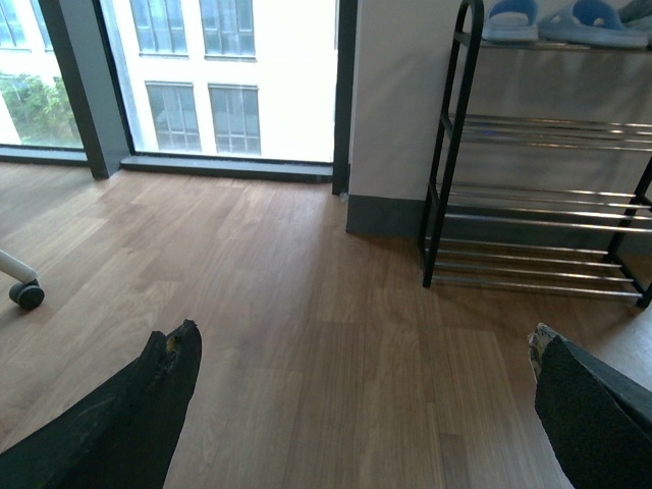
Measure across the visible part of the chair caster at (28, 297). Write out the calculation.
Real span ≈ 6.1 cm
Edges: (19, 283), (35, 307)
Span in pixels = √((35 − 19)² + (307 − 283)²) = 29 px
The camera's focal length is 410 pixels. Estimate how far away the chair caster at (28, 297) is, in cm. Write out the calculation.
Depth = focal length × real span / span in pixels = 410 × 6.1 / 29 = 86.2 cm
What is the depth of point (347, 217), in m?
1.124
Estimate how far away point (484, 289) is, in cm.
90.6
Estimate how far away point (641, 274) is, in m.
0.962
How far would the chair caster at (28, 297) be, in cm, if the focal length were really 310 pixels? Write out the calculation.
Depth = focal length × real span / span in pixels = 310 × 6.1 / 29 = 65.2 cm
